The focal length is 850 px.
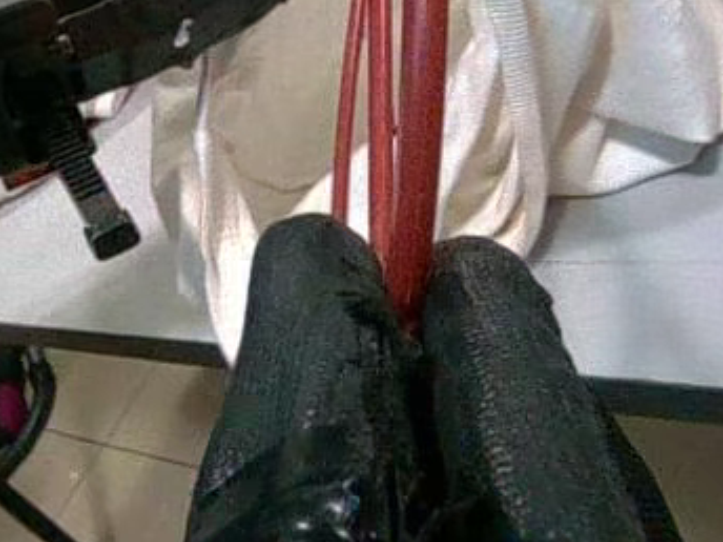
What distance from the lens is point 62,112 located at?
218mm

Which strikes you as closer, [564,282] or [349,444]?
[349,444]

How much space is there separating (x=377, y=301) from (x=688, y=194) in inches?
8.19

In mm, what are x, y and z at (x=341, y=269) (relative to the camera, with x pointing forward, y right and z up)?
(79, -2, 0)

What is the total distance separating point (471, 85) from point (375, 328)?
0.194 metres

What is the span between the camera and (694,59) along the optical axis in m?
0.238

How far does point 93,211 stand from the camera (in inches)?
8.36

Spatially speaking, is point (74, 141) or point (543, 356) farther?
point (74, 141)

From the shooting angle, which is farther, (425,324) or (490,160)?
(490,160)

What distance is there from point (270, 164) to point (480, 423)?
0.684ft

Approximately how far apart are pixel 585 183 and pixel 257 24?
0.379 ft

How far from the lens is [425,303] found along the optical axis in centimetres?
8.7

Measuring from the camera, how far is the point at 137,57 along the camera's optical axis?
0.224m

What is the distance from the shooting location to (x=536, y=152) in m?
0.241

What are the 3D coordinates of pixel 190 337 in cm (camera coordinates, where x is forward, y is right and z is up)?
(30.7, -6.2, -2.3)

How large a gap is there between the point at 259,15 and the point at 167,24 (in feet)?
0.094

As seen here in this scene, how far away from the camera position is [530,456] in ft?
0.207

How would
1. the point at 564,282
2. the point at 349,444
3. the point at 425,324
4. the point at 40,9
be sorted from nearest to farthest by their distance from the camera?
the point at 349,444
the point at 425,324
the point at 40,9
the point at 564,282

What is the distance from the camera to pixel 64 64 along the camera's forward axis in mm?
210

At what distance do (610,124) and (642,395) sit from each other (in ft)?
0.286

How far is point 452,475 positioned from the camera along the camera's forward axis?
6.7cm

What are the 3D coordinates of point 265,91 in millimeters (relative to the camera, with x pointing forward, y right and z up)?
(254, -29, 55)

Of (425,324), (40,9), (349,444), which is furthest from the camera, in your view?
(40,9)
